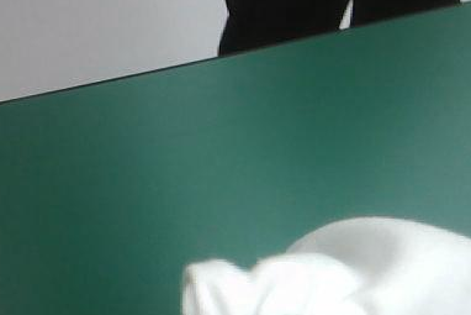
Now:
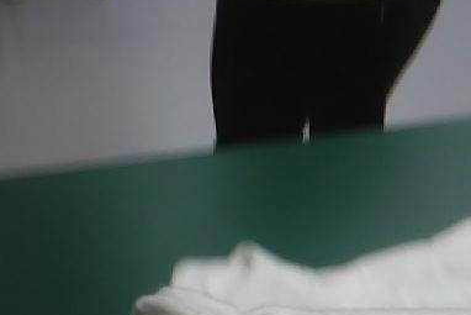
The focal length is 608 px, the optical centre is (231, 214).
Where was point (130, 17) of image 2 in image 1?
out of view
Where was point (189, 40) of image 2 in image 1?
out of view
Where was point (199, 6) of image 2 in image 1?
out of view
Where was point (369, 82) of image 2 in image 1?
out of view
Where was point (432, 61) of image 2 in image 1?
out of view
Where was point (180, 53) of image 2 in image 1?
out of view
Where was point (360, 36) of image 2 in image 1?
out of view
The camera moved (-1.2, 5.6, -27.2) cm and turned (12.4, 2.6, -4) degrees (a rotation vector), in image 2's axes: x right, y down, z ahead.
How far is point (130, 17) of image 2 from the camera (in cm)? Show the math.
In image 1: out of view, so can't triangulate
Estimated depth: about 233.9 cm
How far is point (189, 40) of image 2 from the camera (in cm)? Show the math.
In image 1: out of view, so can't triangulate
Estimated depth: about 224.5 cm
